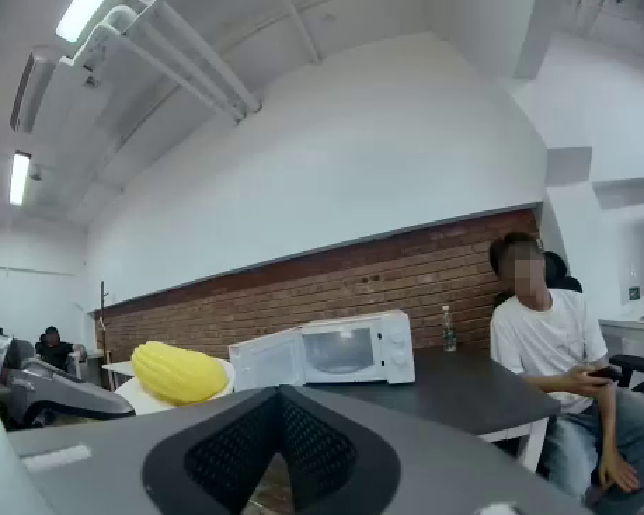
Input: Less than 4 ft from the camera: is that where point (x=265, y=103) is?
[1] Yes [2] No
Output: 2
Input: Where along the depth axis is point (x=167, y=152), counting from the camera?
[1] 6.4 ft [2] 3.2 ft [3] 1.6 ft [4] 0.8 ft
Output: 1
Input: point (x=336, y=178) further from lens than point (x=128, y=216)
[1] No [2] Yes
Output: 1
Input: Checking: how far is point (x=393, y=270) from my camera right now?
[1] 13.9 ft [2] 4.0 ft [3] 7.5 ft
Output: 2
Input: What depth would a depth sensor at the camera report for point (x=399, y=383)?
[1] 2.2 ft [2] 1.0 ft
Output: 1
Input: How far away from the viewer does point (x=243, y=215) sit?
[1] 20.0 ft [2] 9.8 ft [3] 4.8 ft [4] 2.3 ft
Output: 3
Input: How far apart are point (x=128, y=216) and point (x=265, y=103) in real space, point to point?
[1] 0.8 ft [2] 7.1 ft [3] 3.4 ft [4] 1.6 ft
Output: 2
